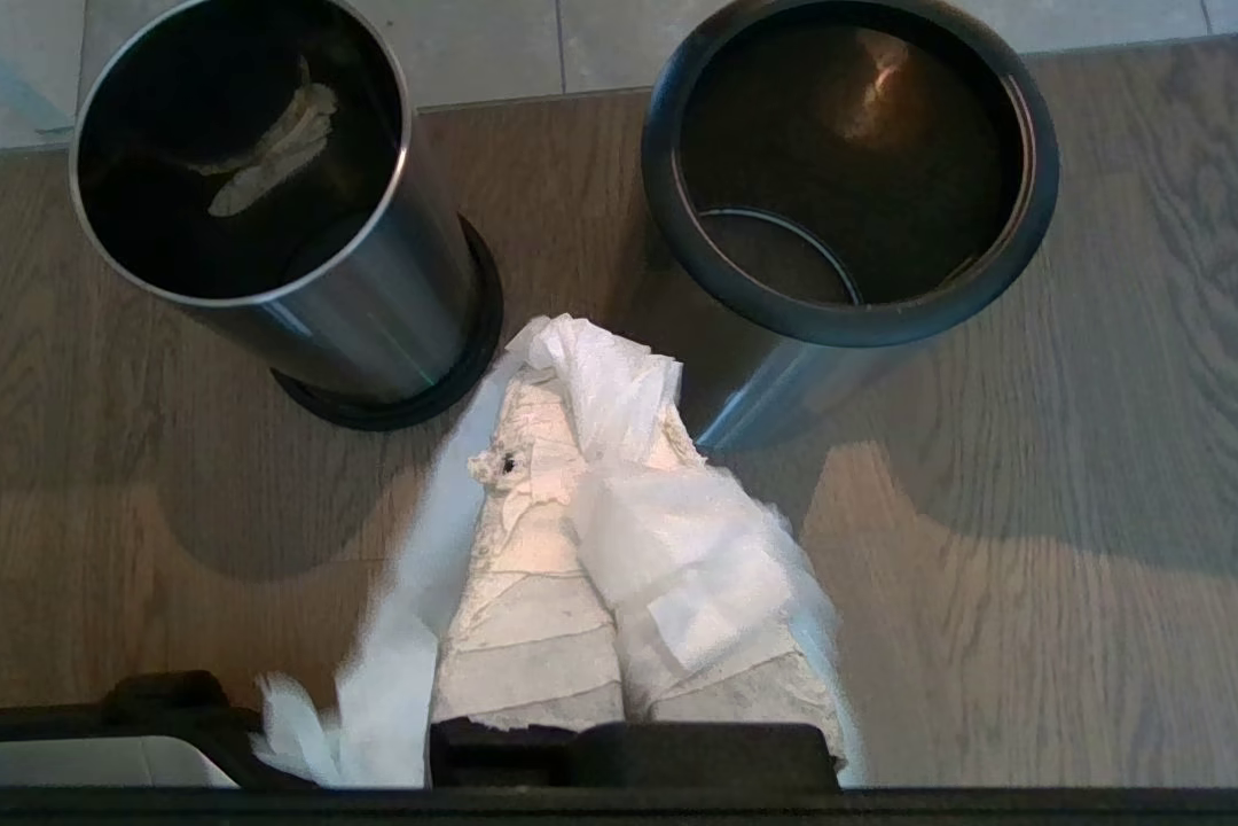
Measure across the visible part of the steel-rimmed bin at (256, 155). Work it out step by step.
Physical size ≈ 34.9 cm
Edges: (114, 54), (498, 328)
Apparent size = √((498 − 114)² + (328 − 54)²) = 472 px
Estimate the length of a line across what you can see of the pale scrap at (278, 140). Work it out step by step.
Physical size ≈ 12.6 cm
Edges: (211, 215), (328, 87)
Apparent size = √((328 − 211)² + (215 − 87)²) = 173 px
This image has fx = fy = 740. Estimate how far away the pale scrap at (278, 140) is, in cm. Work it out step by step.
Depth = focal length × physical size ÷ apparent size = 740 × 12.6 ÷ 173 = 53.9 cm
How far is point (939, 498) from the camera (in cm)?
62.8
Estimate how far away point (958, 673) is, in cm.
60.1
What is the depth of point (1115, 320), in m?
0.647
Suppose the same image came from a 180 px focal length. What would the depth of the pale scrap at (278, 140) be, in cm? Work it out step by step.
Depth = focal length × physical size ÷ apparent size = 180 × 12.6 ÷ 173 = 13.1 cm
